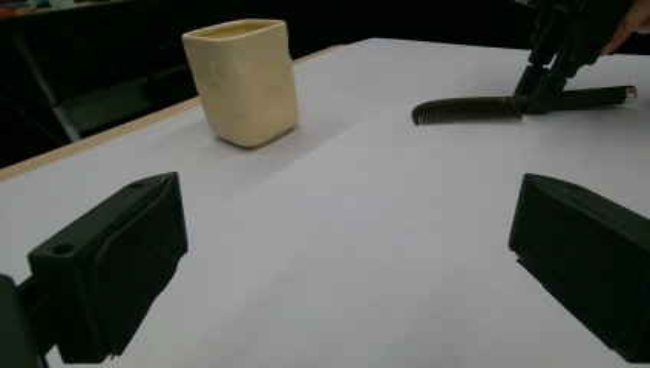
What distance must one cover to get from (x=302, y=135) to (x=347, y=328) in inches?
9.15

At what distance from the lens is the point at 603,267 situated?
0.07m

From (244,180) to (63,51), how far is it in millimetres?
1510

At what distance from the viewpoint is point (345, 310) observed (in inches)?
7.27

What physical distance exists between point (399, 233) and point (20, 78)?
1757 millimetres

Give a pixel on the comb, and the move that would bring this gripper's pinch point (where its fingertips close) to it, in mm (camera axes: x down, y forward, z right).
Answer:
(466, 112), offset (-87, 253, 147)

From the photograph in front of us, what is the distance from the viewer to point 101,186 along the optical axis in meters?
0.32

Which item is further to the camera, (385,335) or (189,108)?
(189,108)

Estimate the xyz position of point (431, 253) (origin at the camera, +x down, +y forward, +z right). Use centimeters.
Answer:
(4.5, 21.3, 6.8)

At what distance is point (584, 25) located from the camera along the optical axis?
11.16 inches

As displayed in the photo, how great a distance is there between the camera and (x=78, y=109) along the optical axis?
1.43 metres

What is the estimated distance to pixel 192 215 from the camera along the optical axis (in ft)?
0.88

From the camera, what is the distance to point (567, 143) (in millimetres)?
308

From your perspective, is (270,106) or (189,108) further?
(189,108)

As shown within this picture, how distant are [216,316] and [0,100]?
1820mm

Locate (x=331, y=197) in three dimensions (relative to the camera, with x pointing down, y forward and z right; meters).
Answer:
(0.010, 0.271, 0.005)

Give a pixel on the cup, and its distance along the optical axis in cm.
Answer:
[244, 85], 30.5 cm

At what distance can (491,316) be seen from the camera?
6.86 inches

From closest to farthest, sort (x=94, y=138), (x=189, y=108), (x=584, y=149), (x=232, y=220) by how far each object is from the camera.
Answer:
(x=232, y=220) < (x=584, y=149) < (x=94, y=138) < (x=189, y=108)
